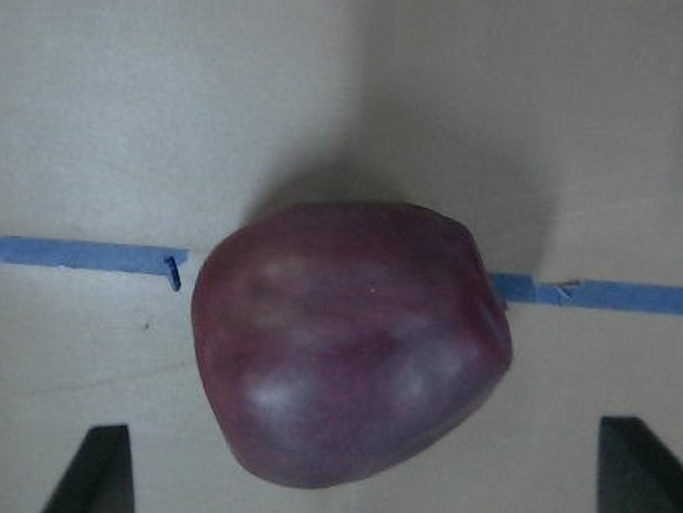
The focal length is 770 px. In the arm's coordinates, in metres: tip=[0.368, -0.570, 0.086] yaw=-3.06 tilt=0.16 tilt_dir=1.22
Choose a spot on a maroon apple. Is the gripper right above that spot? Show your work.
Maroon apple: at (353, 330)
Spot straight below the gripper: (359, 348)
Offset right in the image ≈ -0.002 m
Offset up in the image ≈ 0.003 m
Image right, in the arm's axes = (cos(yaw), sin(yaw)) = (cos(-3.06), sin(-3.06)) = (-0.997, -0.082)
Image up, in the arm's axes = (-sin(yaw), cos(yaw)) = (0.082, -0.997)
Move = offset right × image right + offset up × image up = -0.002 × (-0.997, -0.082) + 0.003 × (0.082, -0.997) = (0.002, -0.003) m
Goal = tip + move = (0.368, -0.570) + (0.002, -0.003) = (0.370, -0.573) m
Distance to move = √(0.002² + (-0.003)²) = 0.004 m
Lined up (within 0.02 m)? 0.004 < 0.02, so yes
